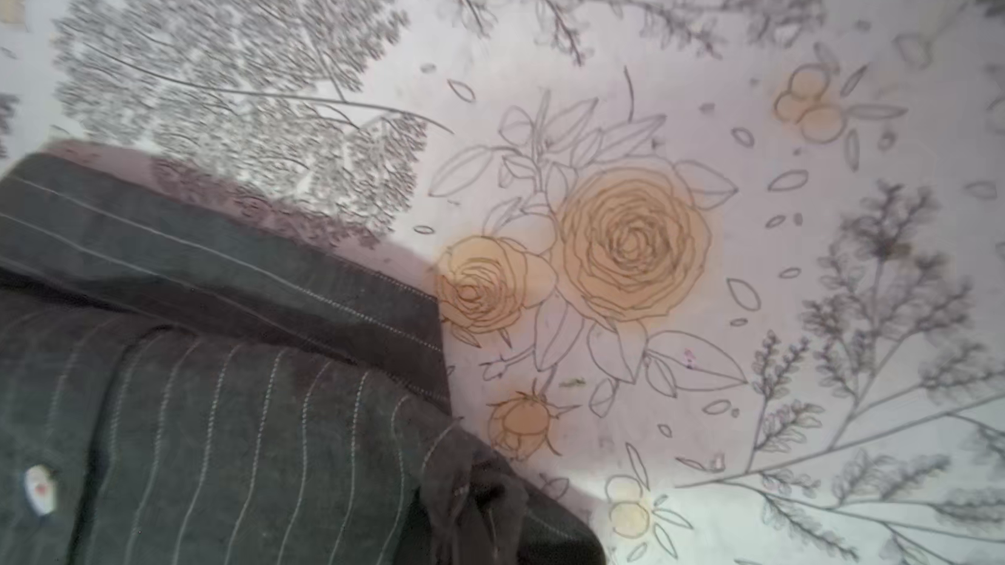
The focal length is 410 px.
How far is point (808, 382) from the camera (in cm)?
10.5
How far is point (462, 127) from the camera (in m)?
0.115
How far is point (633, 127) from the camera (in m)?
0.107
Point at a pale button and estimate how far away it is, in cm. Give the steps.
Position in the image: (37, 477)
Endpoints: (32, 467), (50, 513)
Apparent size = √((50 - 32)² + (513 - 467)²) = 49 px
Physical size ≈ 1.1 cm
Distance from the camera = focal length · physical size / apparent size = 410 · 1.1 / 49 = 9.2 cm
